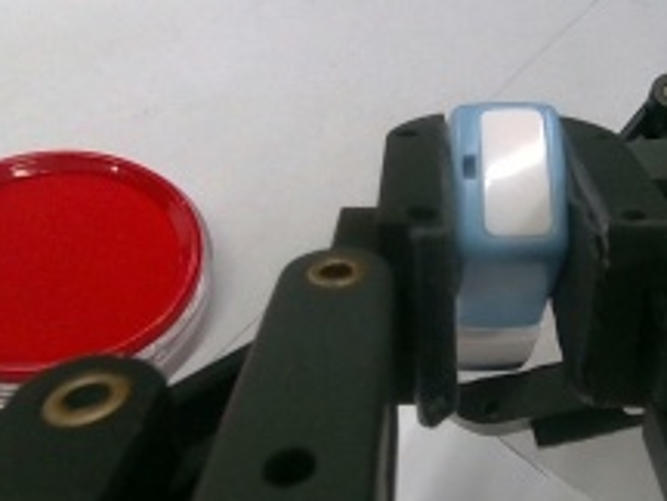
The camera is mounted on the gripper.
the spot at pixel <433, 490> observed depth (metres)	0.182
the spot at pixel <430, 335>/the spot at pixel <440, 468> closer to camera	spot at pixel <430, 335>
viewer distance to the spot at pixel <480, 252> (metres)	0.095
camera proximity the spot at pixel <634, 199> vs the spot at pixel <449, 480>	spot at pixel <634, 199>
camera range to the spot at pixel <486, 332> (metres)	0.115
